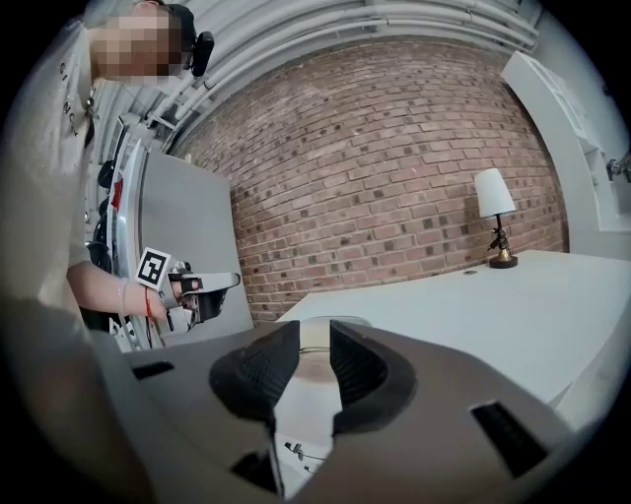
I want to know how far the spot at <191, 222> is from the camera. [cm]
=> 54.9 cm
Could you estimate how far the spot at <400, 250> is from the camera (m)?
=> 0.594 m
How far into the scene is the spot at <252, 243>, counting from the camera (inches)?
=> 33.2 in
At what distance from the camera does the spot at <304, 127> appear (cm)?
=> 69.3 cm
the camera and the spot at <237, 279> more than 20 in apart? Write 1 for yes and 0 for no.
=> 0
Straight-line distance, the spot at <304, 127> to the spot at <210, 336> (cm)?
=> 115.5 cm
